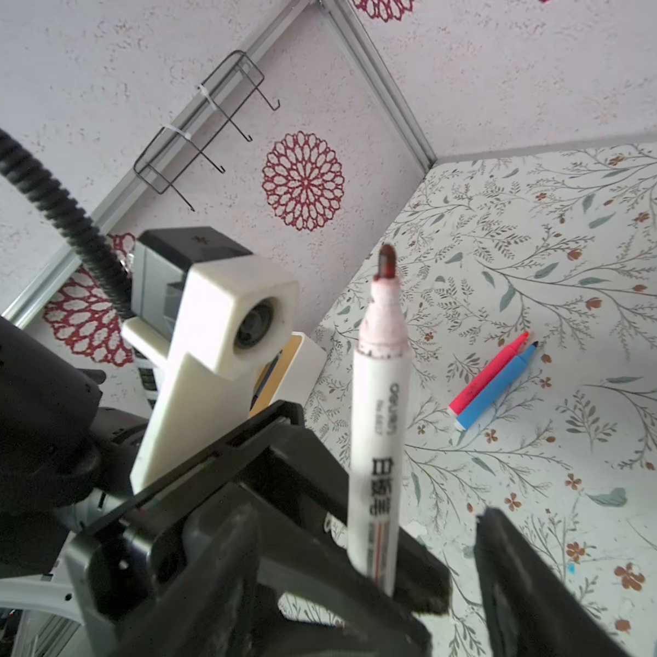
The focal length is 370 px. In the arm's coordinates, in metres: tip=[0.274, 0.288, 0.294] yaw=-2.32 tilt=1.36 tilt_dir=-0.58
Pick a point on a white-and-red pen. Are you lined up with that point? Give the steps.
White-and-red pen: at (378, 393)
Spot straight below the gripper: (390, 542)
Offset right in the image ≈ 0.020 m (measured in the arm's xy plane; from this camera angle, the point appears left of the landing spot)
Offset up in the image ≈ 0.020 m
Image right, in the arm's axes = (cos(yaw), sin(yaw)) = (cos(-2.32), sin(-2.32)) = (-0.681, -0.732)
Image up, in the arm's axes = (-sin(yaw), cos(yaw)) = (0.732, -0.681)
Move = offset right · image right + offset up · image up = 0.020 · (-0.681, -0.732) + 0.020 · (0.732, -0.681) = (0.001, -0.028) m
Target = tip + move = (0.274, 0.288) + (0.001, -0.028) = (0.275, 0.260) m
Length of the move = √(0.001² + (-0.028)²) = 0.028 m
Lined up (within 0.02 m)? 0.028 ≥ 0.02, so no
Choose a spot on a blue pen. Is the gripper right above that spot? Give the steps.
Blue pen: at (520, 361)
Spot straight below the gripper: (390, 542)
Offset right in the image ≈ 0.014 m
Offset up in the image ≈ 0.229 m
Image right, in the arm's axes = (cos(yaw), sin(yaw)) = (cos(-2.32), sin(-2.32)) = (-0.681, -0.732)
Image up, in the arm's axes = (-sin(yaw), cos(yaw)) = (0.732, -0.681)
Move = offset right · image right + offset up · image up = 0.014 · (-0.681, -0.732) + 0.229 · (0.732, -0.681) = (0.158, -0.166) m
Target = tip + move = (0.274, 0.288) + (0.158, -0.166) = (0.432, 0.122) m
Length of the move = √(0.158² + (-0.166)²) = 0.229 m
Lined up (within 0.02 m)? 0.229 ≥ 0.02, so no
